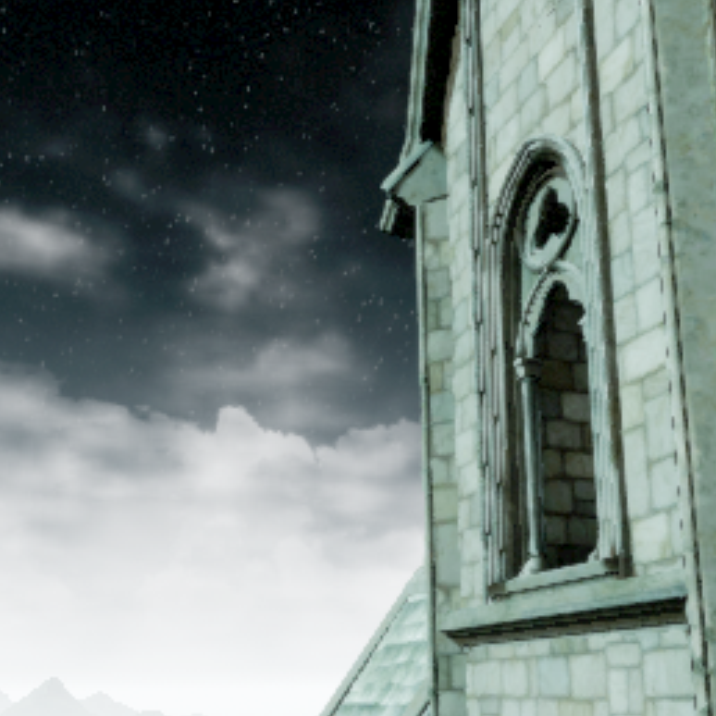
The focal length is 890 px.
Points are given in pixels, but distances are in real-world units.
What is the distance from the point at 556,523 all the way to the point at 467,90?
476 centimetres

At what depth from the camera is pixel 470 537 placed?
29.1 feet

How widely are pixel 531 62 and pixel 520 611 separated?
529 centimetres

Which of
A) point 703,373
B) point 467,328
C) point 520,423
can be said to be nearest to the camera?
point 703,373

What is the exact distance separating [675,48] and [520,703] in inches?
214

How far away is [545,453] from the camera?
380 inches

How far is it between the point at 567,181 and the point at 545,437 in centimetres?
270

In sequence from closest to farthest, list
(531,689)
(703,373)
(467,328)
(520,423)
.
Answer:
(703,373) < (531,689) < (520,423) < (467,328)

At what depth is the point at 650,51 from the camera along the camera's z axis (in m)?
7.05

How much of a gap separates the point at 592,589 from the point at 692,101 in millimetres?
3625

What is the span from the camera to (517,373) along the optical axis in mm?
8785

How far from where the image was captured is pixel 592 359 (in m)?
7.50

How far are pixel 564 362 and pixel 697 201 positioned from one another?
384 cm

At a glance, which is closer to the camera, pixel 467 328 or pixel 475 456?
pixel 475 456

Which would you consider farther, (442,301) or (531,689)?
(442,301)

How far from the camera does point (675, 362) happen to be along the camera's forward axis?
20.2 ft

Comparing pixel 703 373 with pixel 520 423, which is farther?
pixel 520 423

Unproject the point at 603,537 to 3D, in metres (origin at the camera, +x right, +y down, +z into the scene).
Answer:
(1.98, 1.47, 6.94)

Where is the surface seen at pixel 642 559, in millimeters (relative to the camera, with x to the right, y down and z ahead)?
(2132, 1530, 6420)

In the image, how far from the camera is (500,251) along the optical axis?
9.23 m

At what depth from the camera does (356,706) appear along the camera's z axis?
53.1 ft

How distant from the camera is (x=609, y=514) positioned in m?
6.84

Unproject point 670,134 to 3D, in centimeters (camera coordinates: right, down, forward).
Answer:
(226, -152, 680)
